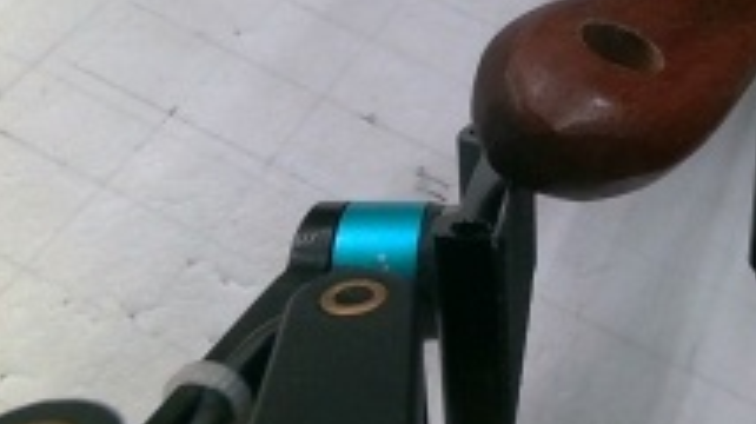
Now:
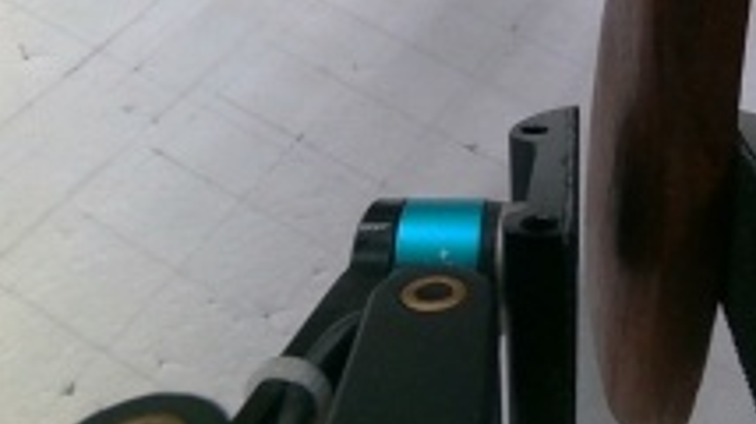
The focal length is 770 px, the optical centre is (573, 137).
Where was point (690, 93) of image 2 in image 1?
moved
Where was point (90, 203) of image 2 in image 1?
out of view
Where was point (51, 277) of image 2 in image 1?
out of view
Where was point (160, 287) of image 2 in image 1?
[3, 288]
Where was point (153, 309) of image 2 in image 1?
out of view
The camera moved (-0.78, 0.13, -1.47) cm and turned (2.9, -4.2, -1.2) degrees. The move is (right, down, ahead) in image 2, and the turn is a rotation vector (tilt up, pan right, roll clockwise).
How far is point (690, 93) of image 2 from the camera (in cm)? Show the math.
Same point in image 1: it moved, so can't triangulate
Depth ≈ 8.4 cm
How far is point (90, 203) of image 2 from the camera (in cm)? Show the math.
Same point in image 1: out of view, so can't triangulate
Depth ≈ 16.5 cm
